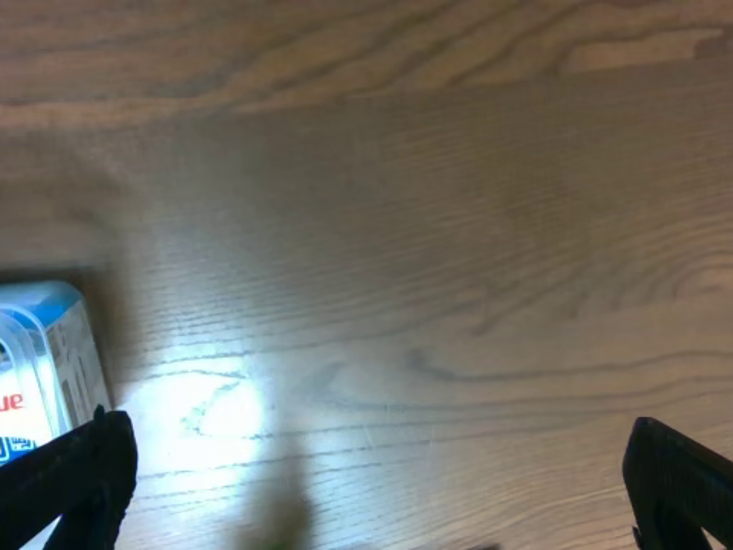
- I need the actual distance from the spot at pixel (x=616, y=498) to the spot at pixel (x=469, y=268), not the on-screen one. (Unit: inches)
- Approximately 10.3 inches
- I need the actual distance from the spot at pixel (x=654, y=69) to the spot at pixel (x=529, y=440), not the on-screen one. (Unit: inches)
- Approximately 11.6 inches
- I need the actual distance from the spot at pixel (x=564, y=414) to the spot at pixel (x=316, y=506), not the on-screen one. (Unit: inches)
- Approximately 8.4 inches
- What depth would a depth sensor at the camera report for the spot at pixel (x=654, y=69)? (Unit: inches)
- Approximately 13.3 inches
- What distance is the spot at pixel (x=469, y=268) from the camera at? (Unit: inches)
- Approximately 14.1 inches
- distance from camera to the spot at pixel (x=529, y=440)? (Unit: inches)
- Approximately 15.9 inches
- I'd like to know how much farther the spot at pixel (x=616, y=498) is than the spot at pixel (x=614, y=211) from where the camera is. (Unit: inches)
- Approximately 2.8 inches
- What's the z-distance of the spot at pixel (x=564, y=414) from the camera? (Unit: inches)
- Approximately 15.8 inches
